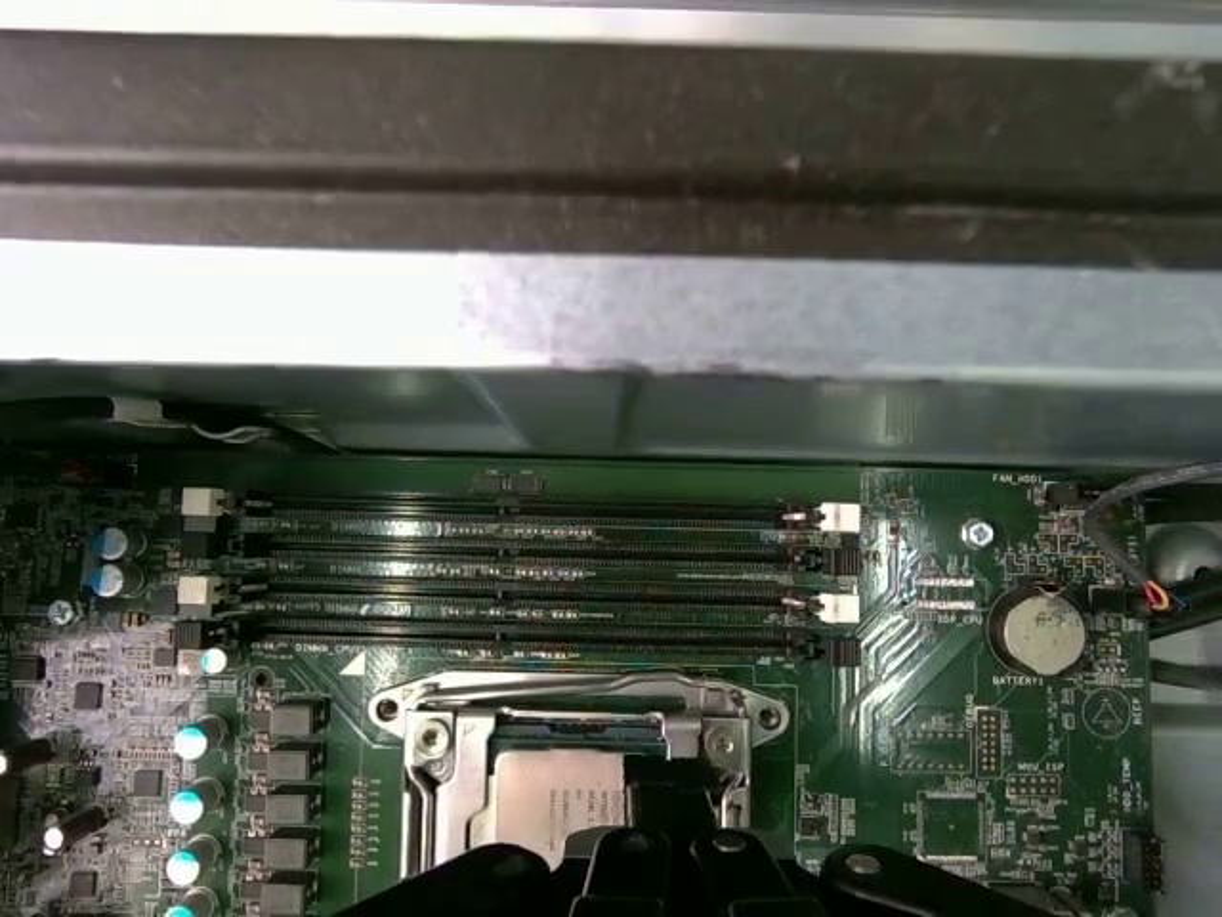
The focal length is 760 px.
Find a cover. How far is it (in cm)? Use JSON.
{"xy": [573, 715], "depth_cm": 17.9}
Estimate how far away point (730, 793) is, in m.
0.179
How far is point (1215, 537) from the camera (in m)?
0.206
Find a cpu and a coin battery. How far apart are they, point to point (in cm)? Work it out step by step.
Cpu: pixel (543, 795), depth ≈ 17.8 cm
Coin battery: pixel (1045, 627), depth ≈ 18.2 cm
Difference across the image ≈ 12.7 cm
Depth difference = 18.2 - 17.8 = 0.4 cm
Total distance = √(difference across the image² + depth difference²) = √(12.7² + 0.4²) = 12.7 cm
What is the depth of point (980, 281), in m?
0.042
